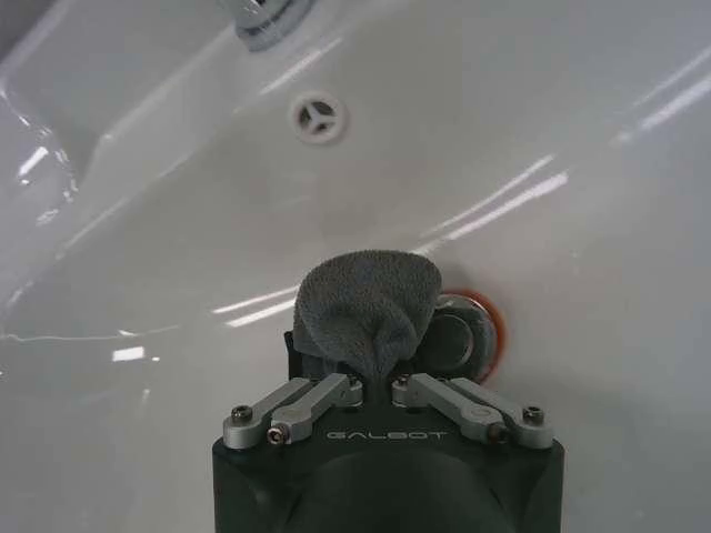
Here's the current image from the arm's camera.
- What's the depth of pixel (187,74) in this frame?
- 11.5 in.
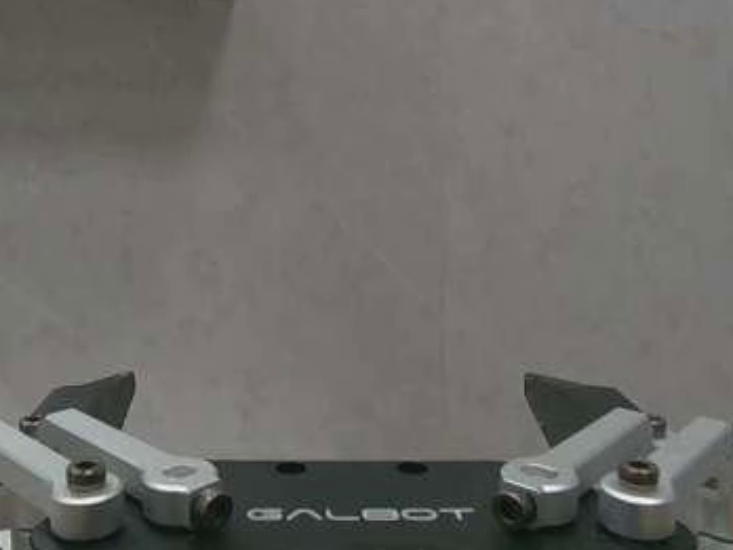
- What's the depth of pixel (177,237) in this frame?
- 25.0 in.
